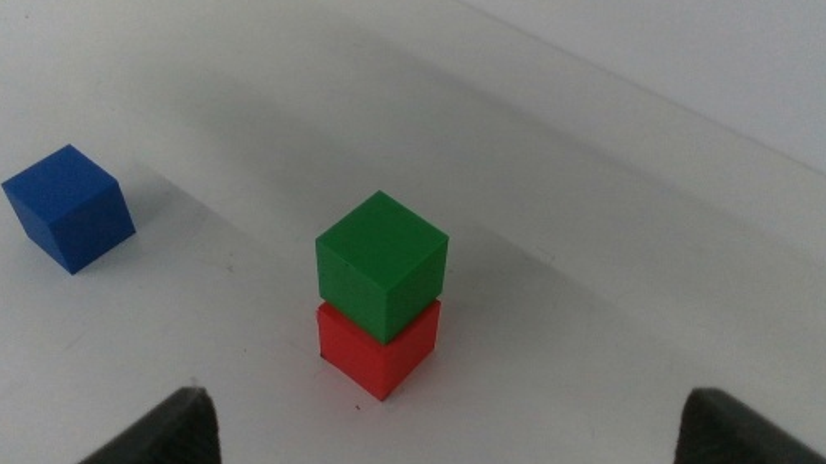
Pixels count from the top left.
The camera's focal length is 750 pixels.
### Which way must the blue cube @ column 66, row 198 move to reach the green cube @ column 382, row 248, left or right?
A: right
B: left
A

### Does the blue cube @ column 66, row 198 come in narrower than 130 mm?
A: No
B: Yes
B

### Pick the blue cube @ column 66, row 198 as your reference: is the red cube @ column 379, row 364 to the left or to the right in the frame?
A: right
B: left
A

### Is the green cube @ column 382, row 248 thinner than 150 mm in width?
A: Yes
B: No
A

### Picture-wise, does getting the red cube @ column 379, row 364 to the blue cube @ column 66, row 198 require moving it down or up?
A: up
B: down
A

